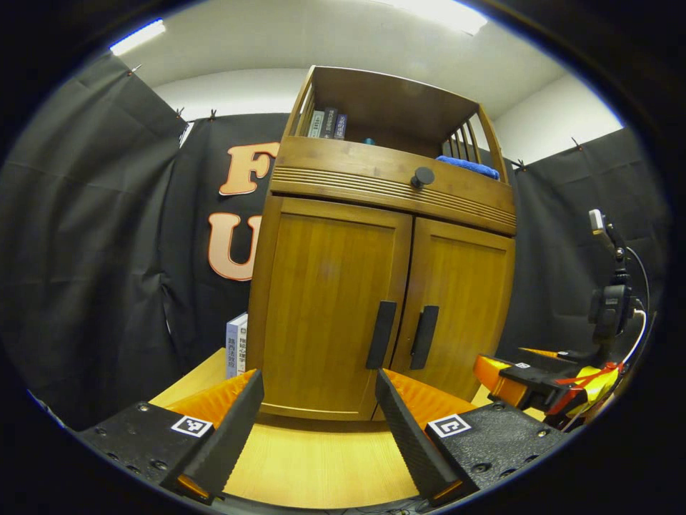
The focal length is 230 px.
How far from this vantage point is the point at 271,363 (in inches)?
14.20

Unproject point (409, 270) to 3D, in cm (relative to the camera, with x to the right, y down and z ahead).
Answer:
(12.0, 2.6, 39.6)

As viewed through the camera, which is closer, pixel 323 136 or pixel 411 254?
pixel 411 254

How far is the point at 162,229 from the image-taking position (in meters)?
0.803

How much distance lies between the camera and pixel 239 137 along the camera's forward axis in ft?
2.915

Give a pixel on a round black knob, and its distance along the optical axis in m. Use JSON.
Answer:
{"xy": [421, 176], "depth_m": 0.378}

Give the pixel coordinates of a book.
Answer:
(236, 344)

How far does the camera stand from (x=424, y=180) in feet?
1.242

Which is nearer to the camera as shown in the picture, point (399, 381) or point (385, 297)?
point (399, 381)

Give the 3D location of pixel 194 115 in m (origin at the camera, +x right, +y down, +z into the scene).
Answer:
(-0.834, -0.958, 0.870)

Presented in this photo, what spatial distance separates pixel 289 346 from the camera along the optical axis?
36.6 centimetres

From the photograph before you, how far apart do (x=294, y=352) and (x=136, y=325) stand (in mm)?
815

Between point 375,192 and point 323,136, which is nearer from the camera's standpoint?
point 375,192

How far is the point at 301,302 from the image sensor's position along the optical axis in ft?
1.226

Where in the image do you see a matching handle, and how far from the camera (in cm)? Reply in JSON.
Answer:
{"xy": [424, 336], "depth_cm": 37.2}

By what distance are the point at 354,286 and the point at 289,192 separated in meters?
0.219

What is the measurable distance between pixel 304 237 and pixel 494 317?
43.5 cm

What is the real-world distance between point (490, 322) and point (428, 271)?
0.210 meters

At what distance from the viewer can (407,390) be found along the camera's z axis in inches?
4.28

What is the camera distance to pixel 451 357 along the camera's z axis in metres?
0.389

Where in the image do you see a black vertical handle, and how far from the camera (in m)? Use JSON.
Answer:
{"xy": [381, 334], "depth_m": 0.373}

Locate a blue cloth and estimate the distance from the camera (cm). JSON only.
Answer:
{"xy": [469, 166], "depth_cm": 46.7}
